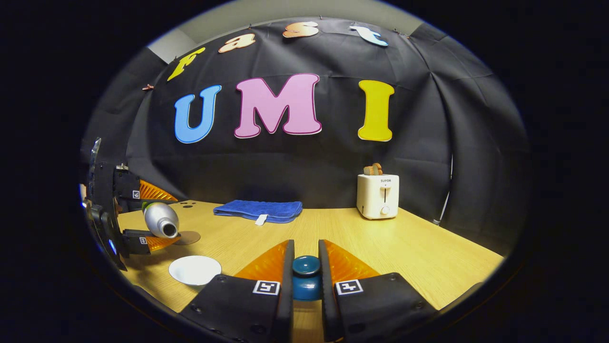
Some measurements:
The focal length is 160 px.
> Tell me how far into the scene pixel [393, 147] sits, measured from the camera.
24 inches
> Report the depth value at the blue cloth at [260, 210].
23 inches
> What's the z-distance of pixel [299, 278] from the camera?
3 inches
